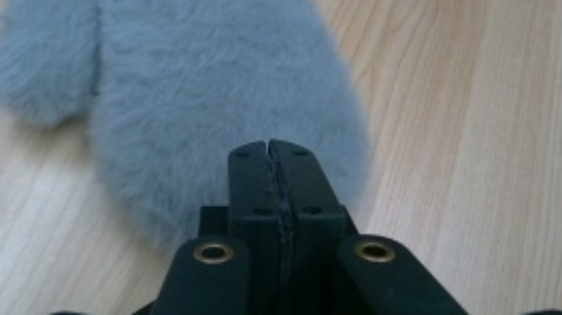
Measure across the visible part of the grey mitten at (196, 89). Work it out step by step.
Real span ≈ 8.6 cm
Edges: (98, 89), (352, 89)
Span in pixels = 352 − 98 = 254 px
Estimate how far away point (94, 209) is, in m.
0.138
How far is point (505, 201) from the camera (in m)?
0.156
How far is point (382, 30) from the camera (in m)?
0.185
